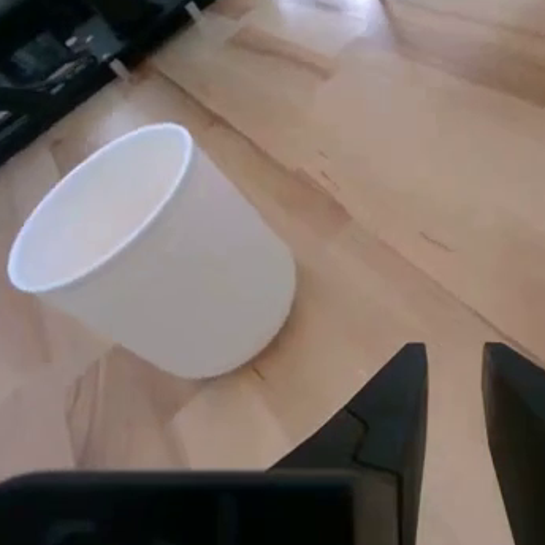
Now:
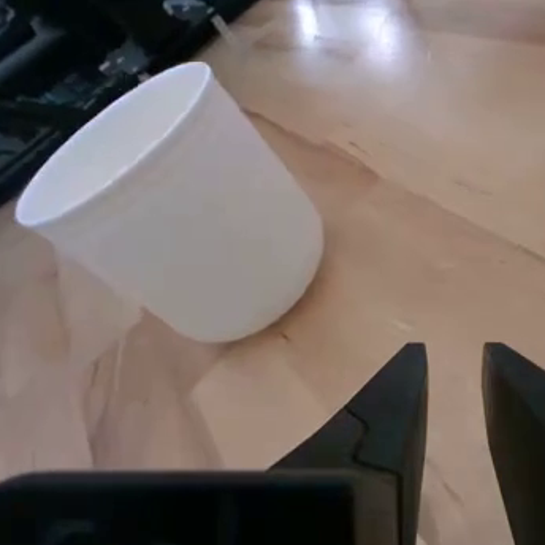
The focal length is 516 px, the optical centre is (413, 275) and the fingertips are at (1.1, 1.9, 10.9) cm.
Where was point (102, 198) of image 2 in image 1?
[99, 272]
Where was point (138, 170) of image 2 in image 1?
[131, 247]
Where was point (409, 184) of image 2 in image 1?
[376, 229]
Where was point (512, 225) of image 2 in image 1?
[466, 286]
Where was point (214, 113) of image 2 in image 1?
[196, 182]
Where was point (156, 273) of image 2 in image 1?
[143, 329]
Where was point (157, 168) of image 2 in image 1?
[149, 243]
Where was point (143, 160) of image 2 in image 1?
[135, 239]
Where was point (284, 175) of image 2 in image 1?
[259, 226]
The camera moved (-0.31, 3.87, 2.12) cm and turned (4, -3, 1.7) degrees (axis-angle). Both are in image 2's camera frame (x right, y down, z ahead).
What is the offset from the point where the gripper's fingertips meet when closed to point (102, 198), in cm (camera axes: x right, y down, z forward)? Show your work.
Match in image 1: (99, 272)
Lens distortion: small
With the camera's turn undone = (99, 272) rotated by (-4, 3, -1.7) degrees = (135, 316)
Disparity in y = 316 - 198 = 118 px
Pixels from centre = 316 - 275 = 41 px
Depth = (focal length * move down - pixels from centre * move ahead) / disparity = (516 * 3.87 - 41 * 2.12) / 118 = (1996.92 - 86.92) / 118 = 1910 / 118 = 16.2 cm
Right of the camera = (x - centre x) * depth / focal length = (102 - 413) * 16.2 / 516 = -9.8 cm
Down from the camera = (y - centre y) * depth / focal length = (198 - 275) * 16.2 / 516 = -2.4 cm
Offset = (right, down, depth) - fingertips = (-9.8, -2.4, 16.2) - (1.1, 1.9, 10.9) = (-10.9, -4.3, 5.3) cm
Would the fingertips close on that exact spot? no
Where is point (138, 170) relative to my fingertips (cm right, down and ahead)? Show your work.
Match in image 1: (131, 247)
Lens distortion: small
With the camera's turn undone = (131, 247) rotated by (-4, 3, -1.7) degrees = (165, 291)
Disparity in y = 291 - 170 = 121 px
Pixels from centre = 291 - 275 = 16 px
Depth = (focal length * move down - pixels from centre * move ahead) / disparity = (516 * 3.87 - 16 * 2.12) / 121 = (1996.92 - 33.92) / 121 = 1963 / 121 = 16.2 cm
Right of the camera = (x - centre x) * depth / focal length = (138 - 413) * 16.2 / 516 = -8.6 cm
Down from the camera = (y - centre y) * depth / focal length = (170 - 275) * 16.2 / 516 = -3.3 cm
Offset = (right, down, depth) - fingertips = (-8.6, -3.3, 16.2) - (1.1, 1.9, 10.9) = (-9.7, -5.2, 5.3) cm
Would the fingertips close on that exact spot? no
